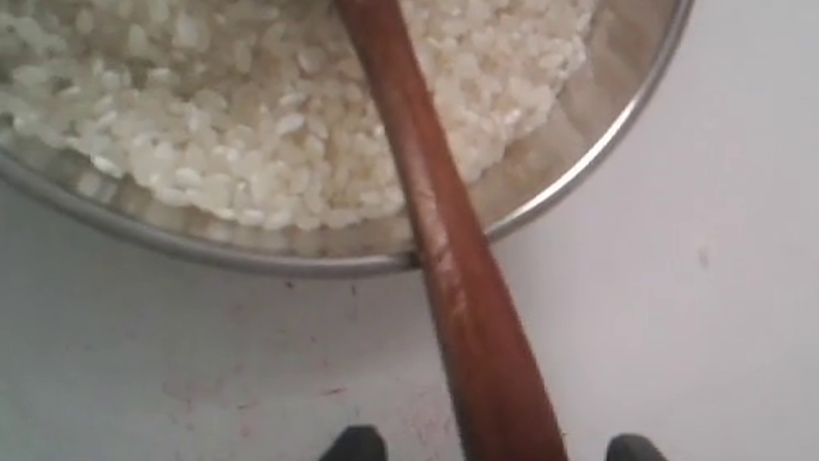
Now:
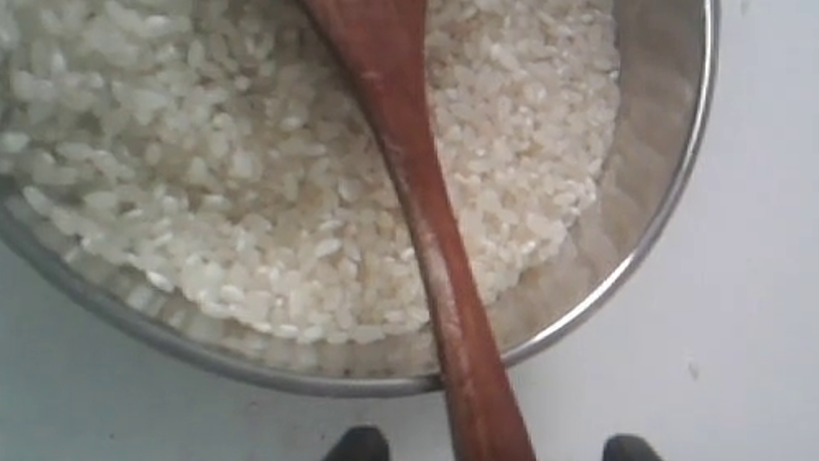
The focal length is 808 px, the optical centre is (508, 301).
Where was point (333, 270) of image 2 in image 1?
[297, 149]
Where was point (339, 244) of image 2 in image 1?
[303, 120]
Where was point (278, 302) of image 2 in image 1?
[240, 185]
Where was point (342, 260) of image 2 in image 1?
[308, 138]
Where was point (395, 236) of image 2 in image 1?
[365, 110]
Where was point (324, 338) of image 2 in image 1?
[294, 223]
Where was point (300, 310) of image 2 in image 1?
[264, 194]
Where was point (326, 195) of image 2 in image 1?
[284, 65]
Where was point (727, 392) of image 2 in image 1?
[737, 279]
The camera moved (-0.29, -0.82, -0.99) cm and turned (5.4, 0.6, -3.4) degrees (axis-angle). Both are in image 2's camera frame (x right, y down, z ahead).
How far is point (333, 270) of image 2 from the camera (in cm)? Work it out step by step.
Match in image 1: (297, 149)
Lens distortion: small
Without the rotation = (297, 149) rotated by (-5.4, -0.6, 3.4) degrees = (298, 214)
Parallax in y = 214 - 270 = -56 px
Pixels from centre = 214 - 301 = -87 px
Depth = (focal length × move down - pixels from centre × move ahead) / parallax = (808 × (-0.82) - (-87) × (-0.99)) / (-56) = (-662.56 - 86.13) / (-56) = -748.69 / (-56) = 13.4 cm
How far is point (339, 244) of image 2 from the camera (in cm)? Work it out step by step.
Match in image 1: (303, 120)
Lens distortion: small
Without the rotation = (303, 120) rotated by (-5.4, -0.6, 3.4) degrees = (306, 186)
Parallax in y = 186 - 244 = -58 px
Pixels from centre = 186 - 301 = -115 px
Depth = (focal length × move down - pixels from centre × move ahead) / parallax = (808 × (-0.82) - (-115) × (-0.99)) / (-58) = (-662.56 - 113.85) / (-58) = -776.41 / (-58) = 13.4 cm
